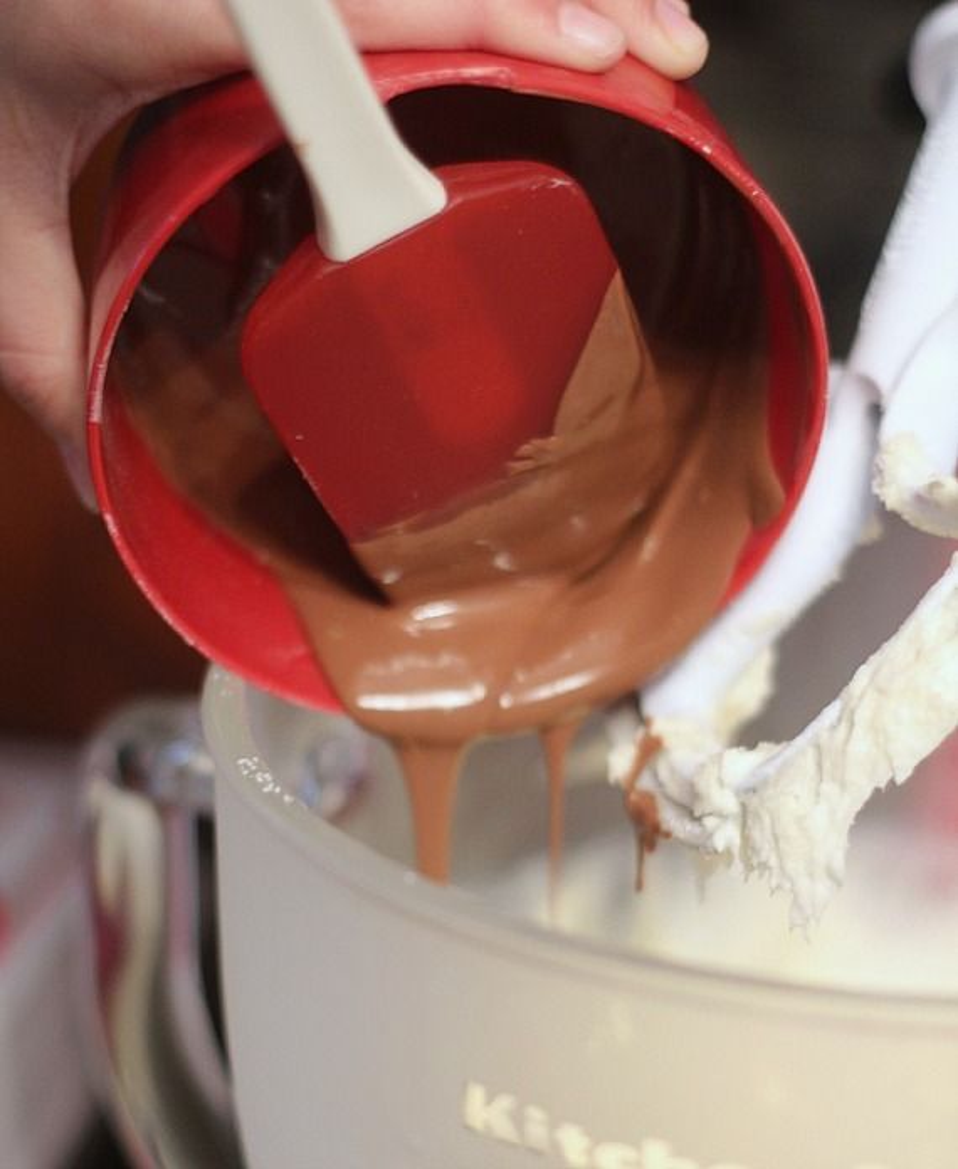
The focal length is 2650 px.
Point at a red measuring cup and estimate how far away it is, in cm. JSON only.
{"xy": [259, 214], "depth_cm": 37.2}
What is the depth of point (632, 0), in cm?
35.3
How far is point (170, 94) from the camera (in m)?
0.36
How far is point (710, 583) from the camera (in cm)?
39.6
